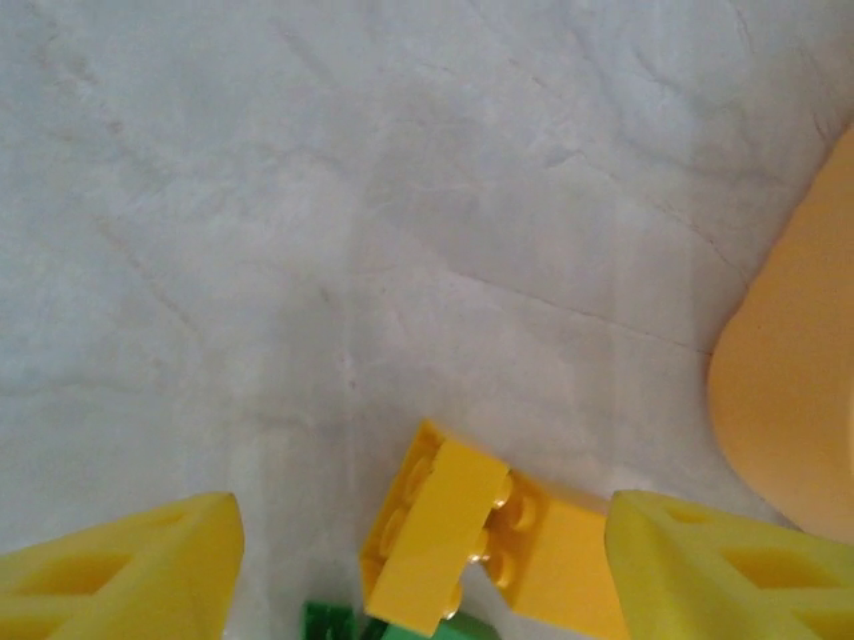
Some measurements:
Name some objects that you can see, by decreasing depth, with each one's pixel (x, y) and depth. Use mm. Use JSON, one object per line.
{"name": "yellow toy brick", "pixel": [546, 559], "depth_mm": 137}
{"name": "yellow toy brick", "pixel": [433, 518], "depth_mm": 132}

